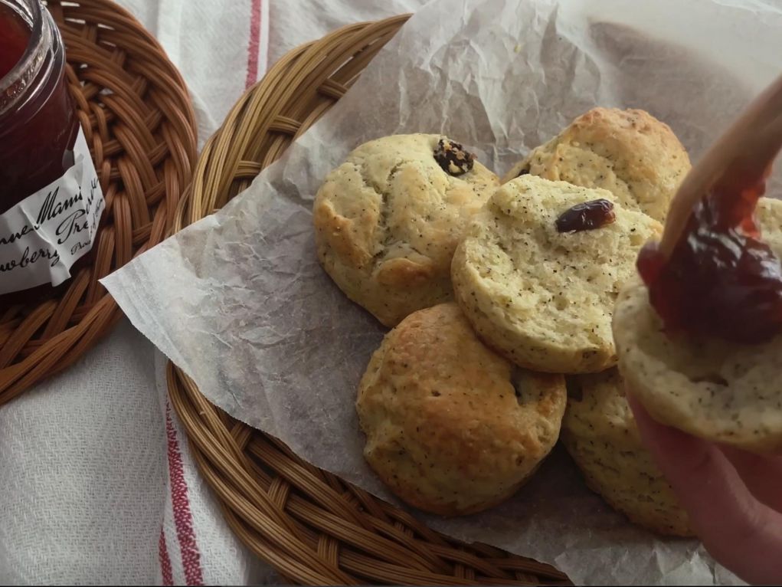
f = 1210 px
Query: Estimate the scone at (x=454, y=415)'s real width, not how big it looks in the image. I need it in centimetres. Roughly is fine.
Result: 6 cm
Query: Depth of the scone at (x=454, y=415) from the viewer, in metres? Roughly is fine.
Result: 0.34 m
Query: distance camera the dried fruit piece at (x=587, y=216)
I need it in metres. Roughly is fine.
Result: 0.35 m
